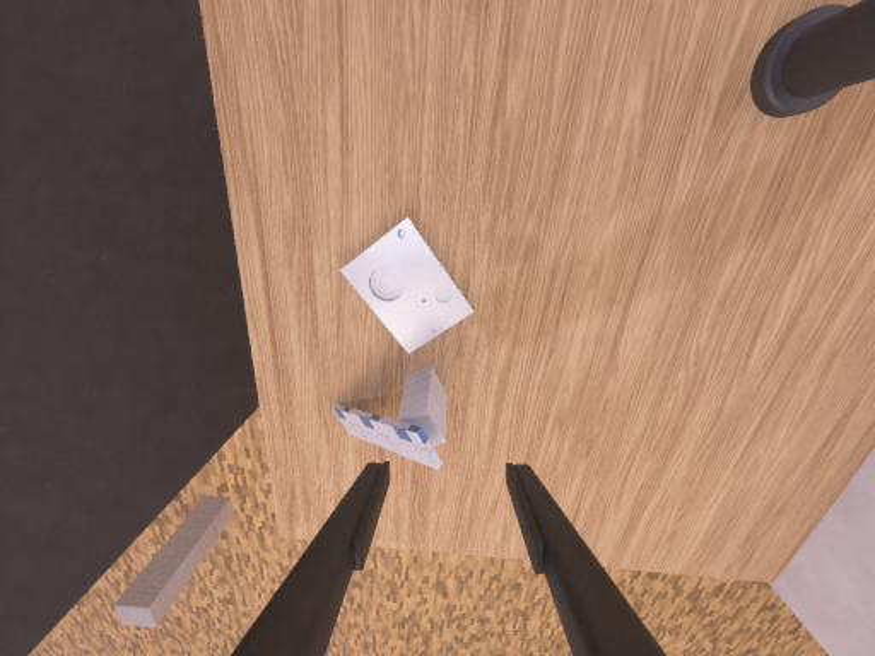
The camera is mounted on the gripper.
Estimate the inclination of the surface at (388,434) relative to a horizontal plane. 40 deg.
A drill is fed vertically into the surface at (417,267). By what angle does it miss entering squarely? 0 deg.
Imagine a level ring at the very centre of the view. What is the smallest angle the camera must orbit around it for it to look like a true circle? 22 deg.
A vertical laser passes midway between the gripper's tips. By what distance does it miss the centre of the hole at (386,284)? 3.2 in.
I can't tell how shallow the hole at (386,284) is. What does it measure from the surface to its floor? 0.4 in.
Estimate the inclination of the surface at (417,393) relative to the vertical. 0 deg.
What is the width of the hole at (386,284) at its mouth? 1.9 in.
